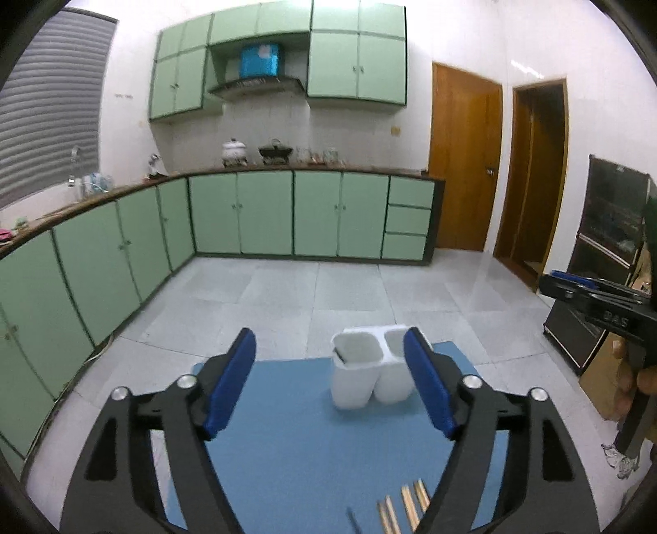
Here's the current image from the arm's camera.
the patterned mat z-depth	not in this picture
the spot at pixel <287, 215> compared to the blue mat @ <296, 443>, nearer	the blue mat @ <296, 443>
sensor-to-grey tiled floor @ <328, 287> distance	1.75 metres
